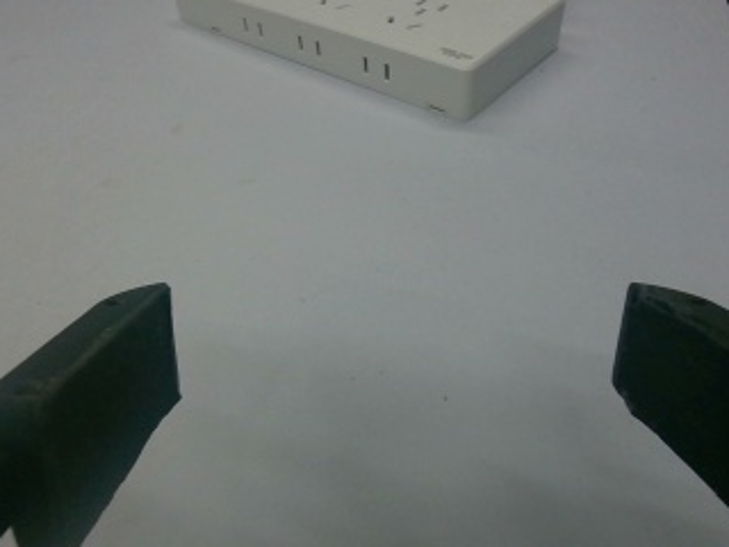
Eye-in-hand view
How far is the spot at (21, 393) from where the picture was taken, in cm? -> The camera is 5.7 centimetres from the spot at (21, 393).
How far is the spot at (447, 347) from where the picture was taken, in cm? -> The camera is 14.4 centimetres from the spot at (447, 347).
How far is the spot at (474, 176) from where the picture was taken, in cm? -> The camera is 19.4 centimetres from the spot at (474, 176).
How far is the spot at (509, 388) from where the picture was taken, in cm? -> The camera is 13.4 centimetres from the spot at (509, 388).
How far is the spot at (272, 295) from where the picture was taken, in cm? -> The camera is 16.0 centimetres from the spot at (272, 295).
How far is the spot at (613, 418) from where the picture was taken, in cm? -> The camera is 12.7 centimetres from the spot at (613, 418).
